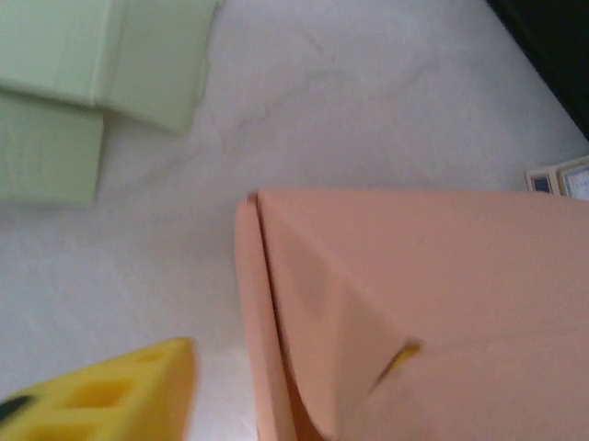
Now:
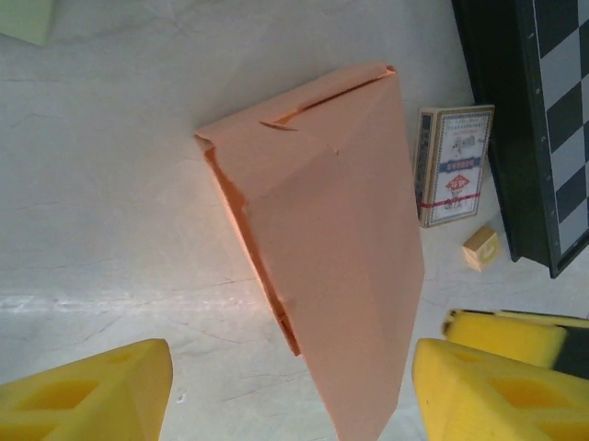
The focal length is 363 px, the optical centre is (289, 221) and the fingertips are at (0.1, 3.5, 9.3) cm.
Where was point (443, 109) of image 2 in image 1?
[560, 166]
